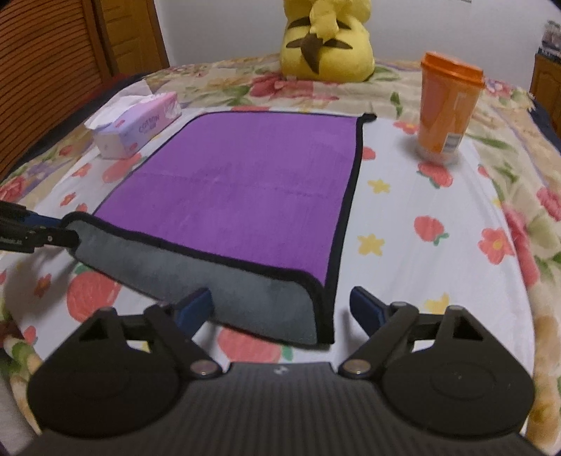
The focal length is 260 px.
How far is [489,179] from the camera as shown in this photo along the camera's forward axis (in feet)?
0.868

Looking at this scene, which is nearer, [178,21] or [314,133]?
[314,133]

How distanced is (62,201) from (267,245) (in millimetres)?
370

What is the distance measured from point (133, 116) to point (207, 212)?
26.2 cm

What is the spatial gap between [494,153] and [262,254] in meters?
0.429

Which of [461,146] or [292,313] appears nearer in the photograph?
[292,313]

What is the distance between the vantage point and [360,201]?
25.1cm

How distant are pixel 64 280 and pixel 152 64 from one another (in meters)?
1.903

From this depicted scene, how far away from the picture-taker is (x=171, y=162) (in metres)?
0.330

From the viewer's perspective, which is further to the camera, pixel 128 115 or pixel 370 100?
pixel 370 100

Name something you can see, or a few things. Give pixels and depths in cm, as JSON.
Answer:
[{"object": "orange cup", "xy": [445, 109], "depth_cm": 23.0}]

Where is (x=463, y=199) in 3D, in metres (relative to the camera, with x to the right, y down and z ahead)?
(0.205, -0.036, 0.243)

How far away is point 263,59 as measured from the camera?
2.575 feet

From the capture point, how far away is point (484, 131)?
38.0 centimetres

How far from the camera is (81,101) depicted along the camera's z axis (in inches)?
24.72

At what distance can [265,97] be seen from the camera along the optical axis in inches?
20.88

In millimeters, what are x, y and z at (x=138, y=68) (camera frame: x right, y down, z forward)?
(-1003, -1123, 1331)

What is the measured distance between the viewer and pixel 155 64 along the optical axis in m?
1.462
